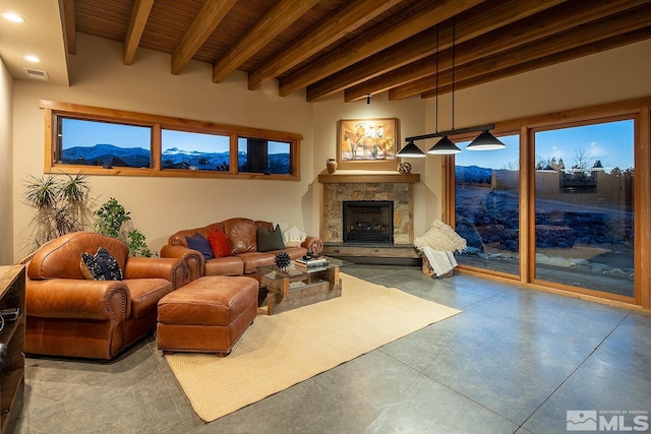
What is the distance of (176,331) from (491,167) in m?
5.09

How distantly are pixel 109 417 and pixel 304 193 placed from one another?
4667 millimetres

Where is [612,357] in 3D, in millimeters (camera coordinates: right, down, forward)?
(2344, 1145, 2570)

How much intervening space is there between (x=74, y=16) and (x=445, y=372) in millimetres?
5240

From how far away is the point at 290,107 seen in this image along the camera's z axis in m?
5.92

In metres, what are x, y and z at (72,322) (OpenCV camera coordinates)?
(-1.95, 0.81, 2.43)

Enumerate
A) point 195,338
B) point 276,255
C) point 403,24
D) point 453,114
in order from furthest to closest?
point 453,114 > point 276,255 > point 403,24 > point 195,338

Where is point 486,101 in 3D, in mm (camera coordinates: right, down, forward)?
(2602, -1872, 5086)

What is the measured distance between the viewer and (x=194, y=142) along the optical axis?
501 cm

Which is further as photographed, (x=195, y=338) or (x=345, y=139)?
(x=345, y=139)

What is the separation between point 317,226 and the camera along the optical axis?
245 inches

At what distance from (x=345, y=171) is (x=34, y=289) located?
4.73 meters

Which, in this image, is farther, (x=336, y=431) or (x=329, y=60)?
(x=329, y=60)

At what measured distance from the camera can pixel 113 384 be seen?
2.17 metres

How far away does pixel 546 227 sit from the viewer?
4.56 meters

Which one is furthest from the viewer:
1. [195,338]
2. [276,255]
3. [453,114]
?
[453,114]

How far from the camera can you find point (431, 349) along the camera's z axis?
271cm

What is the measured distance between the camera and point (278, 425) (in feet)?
5.90

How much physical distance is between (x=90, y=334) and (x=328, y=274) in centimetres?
251

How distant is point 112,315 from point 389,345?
225cm

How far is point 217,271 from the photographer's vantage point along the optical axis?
4055 millimetres

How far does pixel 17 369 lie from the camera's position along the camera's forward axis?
204 centimetres

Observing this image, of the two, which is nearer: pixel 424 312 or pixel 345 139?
pixel 424 312
